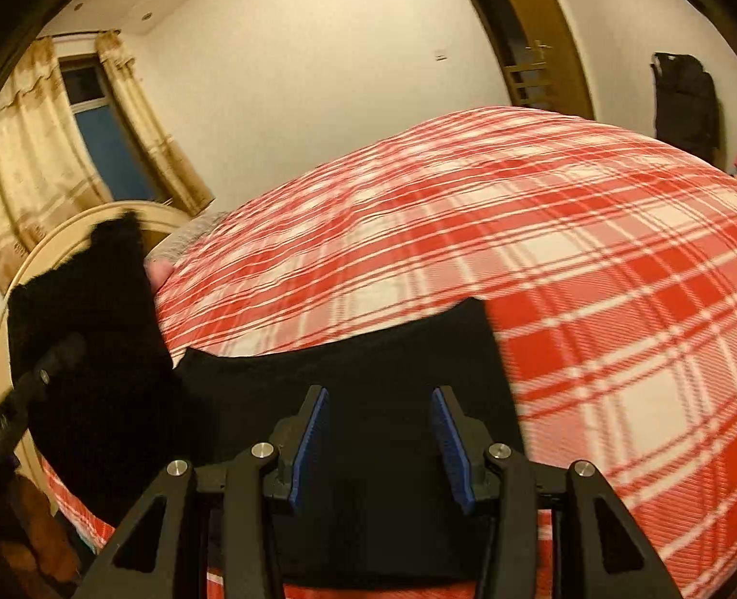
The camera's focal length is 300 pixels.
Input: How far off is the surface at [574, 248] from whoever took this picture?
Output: ~8.5 inches
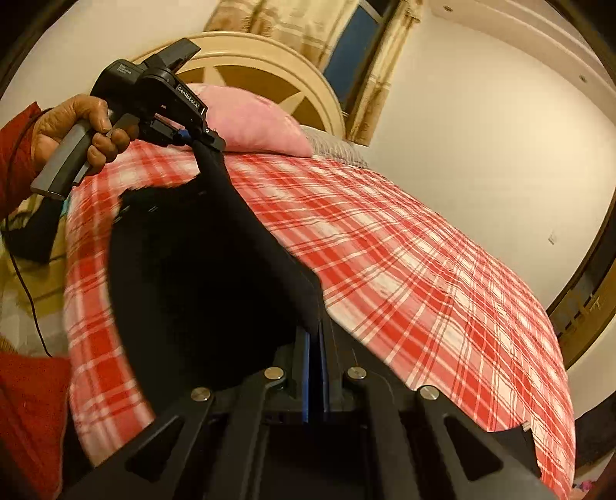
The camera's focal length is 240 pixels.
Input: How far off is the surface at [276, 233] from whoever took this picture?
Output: ~16.9 inches
